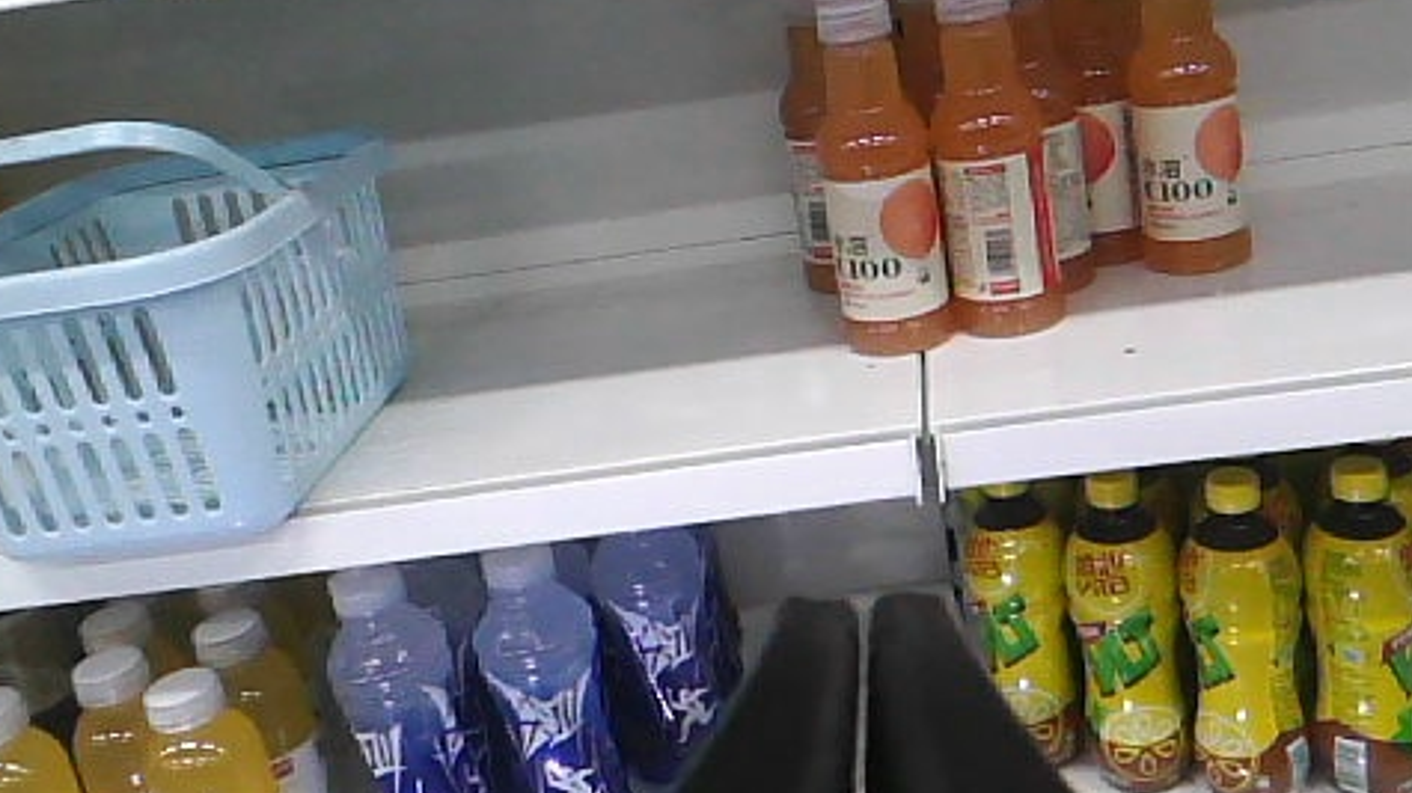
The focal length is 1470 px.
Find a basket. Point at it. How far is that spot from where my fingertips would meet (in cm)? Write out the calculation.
Where the fingertips would meet: pixel (857, 707), depth: about 12.0 cm
Basket: pixel (150, 351), depth: about 68.7 cm
Ahead = object depth - fingertip depth = 68.7 - 12.0 = 56.7 cm
Right of the fingertips: about -32.8 cm
Down from the fingertips: about -2.5 cm
Straight-line distance = sqrt(ahead^2 + right^2 + down^2) = sqrt(56.7^2 + (-32.8)^2 + (-2.5)^2) = 65.6 cm
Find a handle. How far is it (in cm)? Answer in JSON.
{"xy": [167, 144], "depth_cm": 67.2}
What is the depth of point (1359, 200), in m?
0.969
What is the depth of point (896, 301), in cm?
82.6
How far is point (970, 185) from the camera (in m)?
0.808
